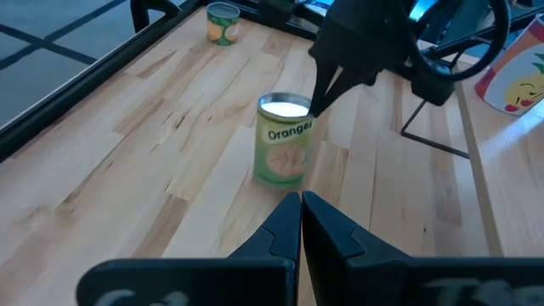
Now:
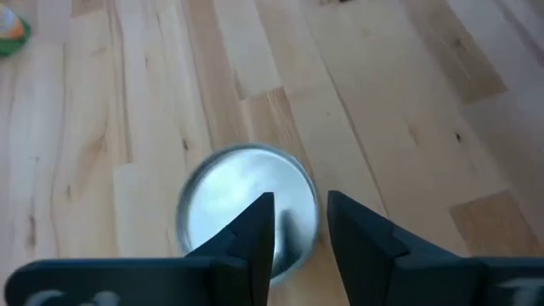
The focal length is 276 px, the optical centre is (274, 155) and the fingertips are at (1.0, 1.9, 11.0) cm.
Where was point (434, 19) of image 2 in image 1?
[444, 174]
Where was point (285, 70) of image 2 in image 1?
[354, 144]
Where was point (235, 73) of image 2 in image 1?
[328, 127]
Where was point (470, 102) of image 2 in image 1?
[440, 220]
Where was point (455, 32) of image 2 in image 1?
[450, 187]
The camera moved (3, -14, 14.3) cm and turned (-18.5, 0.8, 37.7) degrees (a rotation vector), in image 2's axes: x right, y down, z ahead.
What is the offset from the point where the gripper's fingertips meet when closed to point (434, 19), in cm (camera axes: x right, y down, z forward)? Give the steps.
Match in image 1: (444, 174)
Lens distortion: small
Corrected for the turn = (444, 174) rotated by (18.5, -0.8, -37.7) degrees = (399, -29)
Disparity in y = -29 − 19 = -48 px
Pixels from centre = -29 − 155 = -184 px
Depth = (focal length × move down − pixels from centre × move ahead) / disparity = (276 × (-14) − (-184) × 14.3) / (-48) = (-3864 − (-2631.2)) / (-48) = -1232.8 / (-48) = 25.7 cm
Right of the camera ≈ 15.1 cm
Down from the camera ≈ -13.0 cm
From the fingertips = (right, down, depth) − fingertips = (15.1, -13.0, 25.7) − (1.0, 1.9, 11.0) = (14.1, -14.9, 14.7) cm
Between the fingers? no
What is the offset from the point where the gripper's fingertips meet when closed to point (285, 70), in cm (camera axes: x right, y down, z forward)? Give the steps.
Match in image 1: (354, 144)
Lens distortion: small
Corrected for the turn = (354, 144) rotated by (18.5, -0.8, -37.7) degrees = (302, 5)
Disparity in y = 5 − 70 = -65 px
Pixels from centre = 5 − 155 = -150 px
Depth = (focal length × move down − pixels from centre × move ahead) / disparity = (276 × (-14) − (-150) × 14.3) / (-65) = (-3864 − (-2145)) / (-65) = -1719 / (-65) = 26.4 cm
Right of the camera = (x − centre x) × depth / focal length = (285 − 274) × 26.4 / 276 = 1.1 cm
Down from the camera = (y − centre y) × depth / focal length = (70 − 155) × 26.4 / 276 = -8.1 cm
From the fingertips = (right, down, depth) − fingertips = (1.1, -8.1, 26.4) − (1.0, 1.9, 11.0) = (0.1, -10.0, 15.4) cm
Between the fingers? no
